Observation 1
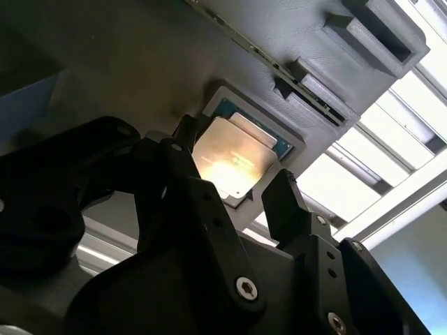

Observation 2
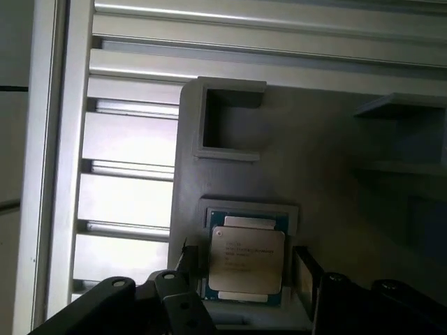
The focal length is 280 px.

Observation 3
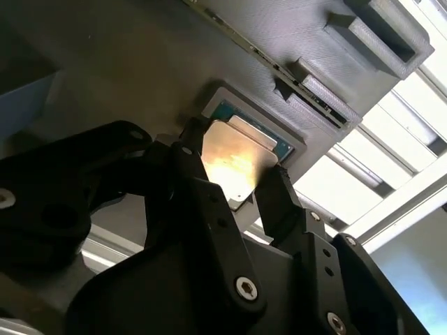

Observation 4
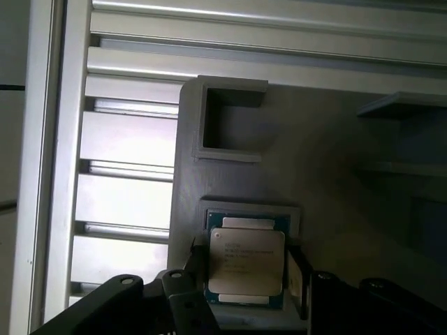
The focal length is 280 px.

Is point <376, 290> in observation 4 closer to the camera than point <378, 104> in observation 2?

yes

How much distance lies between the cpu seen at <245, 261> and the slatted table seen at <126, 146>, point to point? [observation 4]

10.1 cm

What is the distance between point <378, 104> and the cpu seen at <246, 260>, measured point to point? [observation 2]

11.0 cm

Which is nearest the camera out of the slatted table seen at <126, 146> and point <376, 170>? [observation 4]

point <376, 170>

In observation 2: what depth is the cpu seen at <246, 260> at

15.7 cm

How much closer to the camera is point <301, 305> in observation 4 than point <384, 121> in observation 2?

5.3 cm

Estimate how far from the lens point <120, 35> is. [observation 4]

17.0 cm

